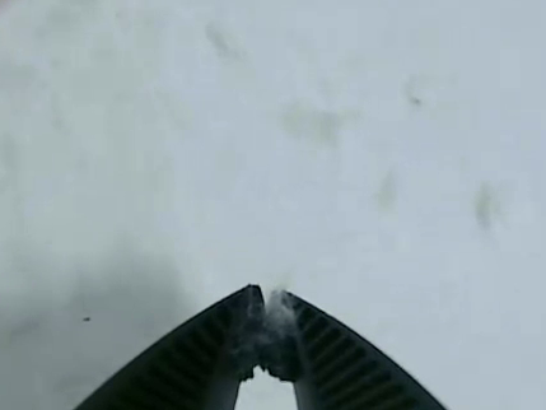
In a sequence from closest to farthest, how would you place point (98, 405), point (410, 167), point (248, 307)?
point (98, 405) → point (248, 307) → point (410, 167)

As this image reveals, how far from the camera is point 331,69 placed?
153 millimetres

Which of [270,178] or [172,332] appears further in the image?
[270,178]

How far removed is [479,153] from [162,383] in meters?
0.11

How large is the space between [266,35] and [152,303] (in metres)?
0.07

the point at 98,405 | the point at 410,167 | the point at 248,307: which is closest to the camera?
the point at 98,405

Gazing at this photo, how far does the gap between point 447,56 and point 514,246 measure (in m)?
0.06

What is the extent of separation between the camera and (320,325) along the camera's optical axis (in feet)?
0.38

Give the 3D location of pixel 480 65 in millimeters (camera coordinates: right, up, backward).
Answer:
(60, 40, -168)

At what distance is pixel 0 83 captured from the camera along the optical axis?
0.13 metres

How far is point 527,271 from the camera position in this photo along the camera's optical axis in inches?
6.30

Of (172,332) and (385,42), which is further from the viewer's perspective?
(385,42)

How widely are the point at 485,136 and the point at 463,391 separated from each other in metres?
0.07

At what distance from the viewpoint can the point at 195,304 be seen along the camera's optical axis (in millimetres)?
131

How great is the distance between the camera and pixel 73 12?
0.14m

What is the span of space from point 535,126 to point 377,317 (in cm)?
7.7

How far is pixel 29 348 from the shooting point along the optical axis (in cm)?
12.0

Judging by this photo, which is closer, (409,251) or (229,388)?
(229,388)

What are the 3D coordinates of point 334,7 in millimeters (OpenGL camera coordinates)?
(16, 53, -157)

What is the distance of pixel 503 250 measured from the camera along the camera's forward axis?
159 mm

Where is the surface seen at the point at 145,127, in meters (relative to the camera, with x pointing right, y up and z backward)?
(-0.029, 0.018, -0.136)

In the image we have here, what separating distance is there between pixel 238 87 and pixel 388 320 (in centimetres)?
6.9

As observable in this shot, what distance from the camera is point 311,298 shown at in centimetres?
14.0
